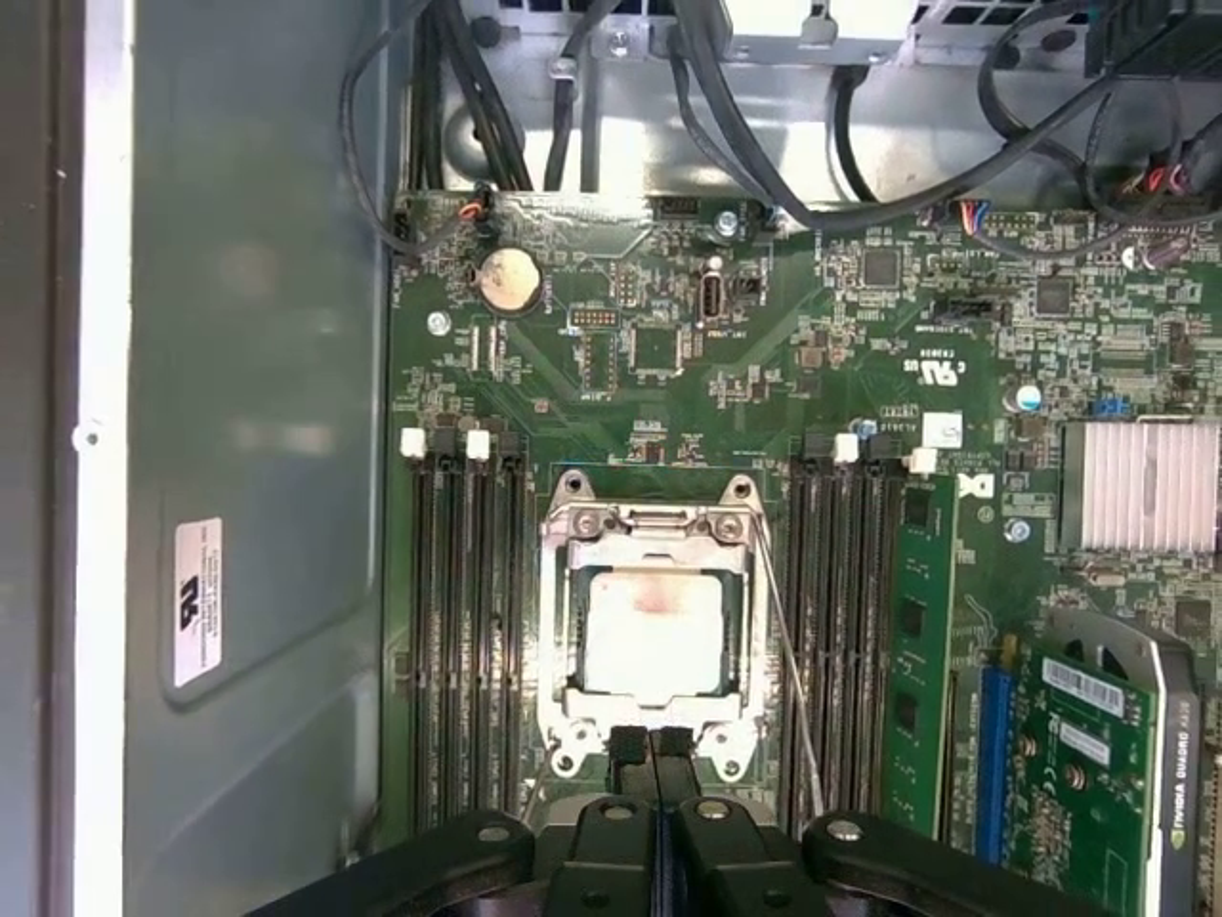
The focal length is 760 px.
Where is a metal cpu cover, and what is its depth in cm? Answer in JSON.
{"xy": [652, 587], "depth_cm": 24.5}
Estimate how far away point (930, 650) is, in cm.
22.6
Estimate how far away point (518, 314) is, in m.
0.25
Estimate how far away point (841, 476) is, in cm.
24.7
